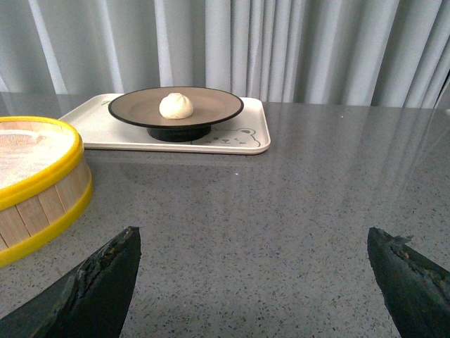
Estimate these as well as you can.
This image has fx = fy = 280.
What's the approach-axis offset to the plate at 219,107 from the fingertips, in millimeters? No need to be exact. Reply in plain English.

For the fingertips to be even with the plate at 219,107, the arm must advance 433 millimetres.

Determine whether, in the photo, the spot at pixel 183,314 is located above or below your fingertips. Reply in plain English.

In the photo, the spot at pixel 183,314 is below the fingertips.

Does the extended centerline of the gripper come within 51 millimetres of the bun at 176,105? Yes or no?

no

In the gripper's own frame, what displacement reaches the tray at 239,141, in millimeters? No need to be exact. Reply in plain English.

Measured from the fingertips in the gripper frame, the tray at 239,141 lies 14 millimetres to the right, 119 millimetres down and 354 millimetres forward.

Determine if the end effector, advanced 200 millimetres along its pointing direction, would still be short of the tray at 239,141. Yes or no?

yes

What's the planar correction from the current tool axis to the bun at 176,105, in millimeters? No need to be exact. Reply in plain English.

To center the bun at 176,105 on the tool axis, the gripper moves 90 millimetres to the left and 68 millimetres down.

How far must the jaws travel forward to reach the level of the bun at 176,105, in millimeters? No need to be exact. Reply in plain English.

Moving straight along its axis, the tool tip reaches the level of the bun at 176,105 after 382 millimetres.

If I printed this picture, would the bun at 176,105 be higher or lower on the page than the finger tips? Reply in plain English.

In the picture, the bun at 176,105 appears higher than the finger tips.

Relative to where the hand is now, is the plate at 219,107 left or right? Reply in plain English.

Horizontally, the plate at 219,107 is offset from the gripper to the left.

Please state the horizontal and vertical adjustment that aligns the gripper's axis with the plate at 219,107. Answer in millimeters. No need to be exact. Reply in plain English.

To center the plate at 219,107 on the tool axis, the gripper moves 21 millimetres to the left and 86 millimetres down.

